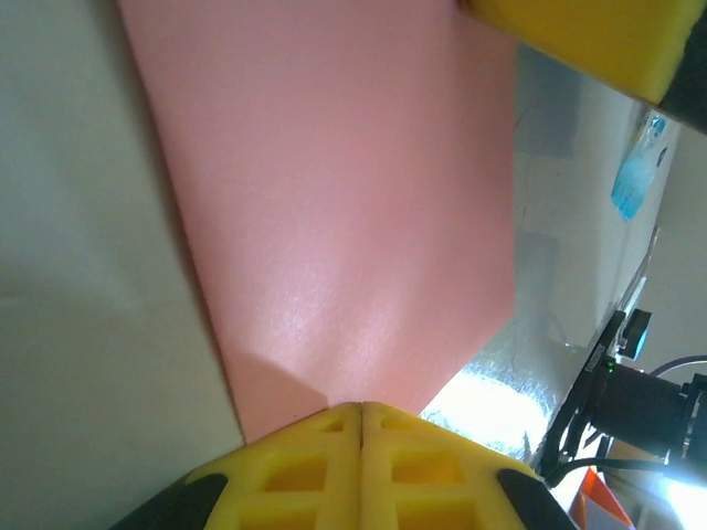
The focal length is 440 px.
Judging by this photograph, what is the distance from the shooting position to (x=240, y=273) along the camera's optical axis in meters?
0.062

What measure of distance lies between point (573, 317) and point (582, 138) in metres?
0.131

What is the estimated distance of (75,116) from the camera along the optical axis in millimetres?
42

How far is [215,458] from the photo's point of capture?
6.8 cm

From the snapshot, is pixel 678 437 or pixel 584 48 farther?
pixel 678 437

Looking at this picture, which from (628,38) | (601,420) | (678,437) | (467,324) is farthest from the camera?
(601,420)

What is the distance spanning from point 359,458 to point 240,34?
63 millimetres

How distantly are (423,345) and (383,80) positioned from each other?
0.221 ft

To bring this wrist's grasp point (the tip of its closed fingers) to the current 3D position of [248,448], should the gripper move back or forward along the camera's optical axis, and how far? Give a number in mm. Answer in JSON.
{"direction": "back", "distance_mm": 22}

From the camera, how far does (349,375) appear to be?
9.1cm

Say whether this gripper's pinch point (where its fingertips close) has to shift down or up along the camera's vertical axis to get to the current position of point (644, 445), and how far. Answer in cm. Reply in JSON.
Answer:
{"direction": "down", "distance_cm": 11.1}

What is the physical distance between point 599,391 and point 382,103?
0.373 m

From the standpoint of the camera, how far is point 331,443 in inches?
2.88

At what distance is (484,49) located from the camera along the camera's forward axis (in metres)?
0.098

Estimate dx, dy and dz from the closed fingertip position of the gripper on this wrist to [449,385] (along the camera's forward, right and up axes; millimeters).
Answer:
(43, 28, -3)

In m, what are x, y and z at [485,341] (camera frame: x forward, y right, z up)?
(0.152, 0.046, -0.027)

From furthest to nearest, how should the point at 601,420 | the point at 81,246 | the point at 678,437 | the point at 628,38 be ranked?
the point at 601,420, the point at 678,437, the point at 628,38, the point at 81,246

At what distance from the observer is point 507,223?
0.137 meters

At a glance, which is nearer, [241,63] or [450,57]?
[241,63]

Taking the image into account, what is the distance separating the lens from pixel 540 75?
12.7 centimetres

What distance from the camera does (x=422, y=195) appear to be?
0.094 metres

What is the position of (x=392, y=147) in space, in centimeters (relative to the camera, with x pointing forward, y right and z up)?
(8.2, 0.7, 2.2)

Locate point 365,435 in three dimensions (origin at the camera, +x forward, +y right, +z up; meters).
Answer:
(0.076, 0.002, -0.030)

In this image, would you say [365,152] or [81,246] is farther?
[365,152]

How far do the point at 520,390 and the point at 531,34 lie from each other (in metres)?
0.176

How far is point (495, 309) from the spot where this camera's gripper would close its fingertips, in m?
0.076

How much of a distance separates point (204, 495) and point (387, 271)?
0.052 metres
